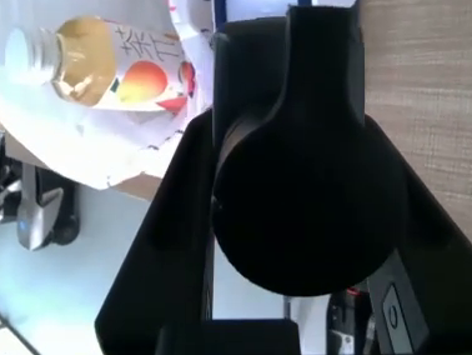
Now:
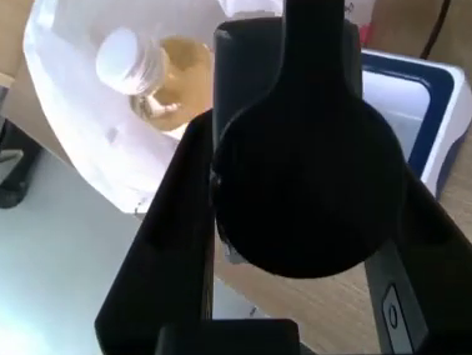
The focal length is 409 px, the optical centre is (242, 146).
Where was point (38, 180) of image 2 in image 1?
[85, 209]
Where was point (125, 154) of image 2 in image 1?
[92, 142]
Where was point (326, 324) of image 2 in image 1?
hidden
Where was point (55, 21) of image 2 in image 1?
out of view
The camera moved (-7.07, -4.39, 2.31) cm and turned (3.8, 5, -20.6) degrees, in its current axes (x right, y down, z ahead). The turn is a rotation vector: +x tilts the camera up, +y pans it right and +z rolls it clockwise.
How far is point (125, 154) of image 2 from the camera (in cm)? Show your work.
Match in image 1: (92, 142)
Lens distortion: small
Without the rotation = (92, 142) rotated by (-3.8, -5, 20.6) degrees = (58, 108)
Parallax in x = 58 − 125 = -67 px
Pixels from centre = 58 − 242 = -184 px
Depth = (focal length × move right − pixels from centre × move ahead) ÷ parallax = (409 × (-7.07) − (-184) × 2.31) ÷ (-67) = (-2891.63 − (-425.04)) ÷ (-67) = -2466.59 ÷ (-67) = 36.8 cm
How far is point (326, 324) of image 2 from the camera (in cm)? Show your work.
Match in image 1: hidden, so can't triangulate
Estimated depth ≈ 30.8 cm
